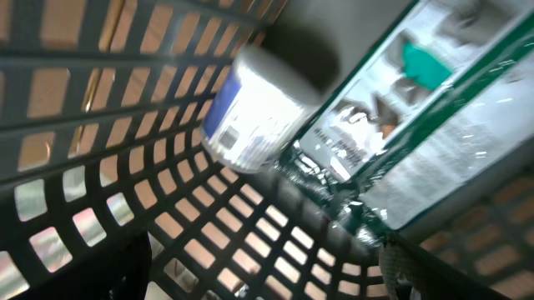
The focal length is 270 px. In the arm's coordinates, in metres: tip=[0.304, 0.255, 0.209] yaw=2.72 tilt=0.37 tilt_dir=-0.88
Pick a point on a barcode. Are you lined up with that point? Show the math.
Barcode: at (229, 137)
Spot straight below the gripper: (330, 134)
Error right in the picture ≈ -0.074 m
Error up in the picture ≈ 0.005 m
Picture right, in the arm's axes = (cos(yaw), sin(yaw)) = (cos(2.72), sin(2.72)) = (-0.912, 0.409)
Picture up, in the arm's axes = (-sin(yaw), cos(yaw)) = (-0.409, -0.912)
Move = error right × picture right + error up × picture up = -0.074 × (-0.912, 0.409) + 0.005 × (-0.409, -0.912) = (0.065, -0.035) m
New position = tip + move = (0.304, 0.255) + (0.065, -0.035) = (0.369, 0.220) m
Length of the move = √(0.065² + (-0.035)²) = 0.074 m
Lined up (within 0.02 m)? 0.074 ≥ 0.02, so no
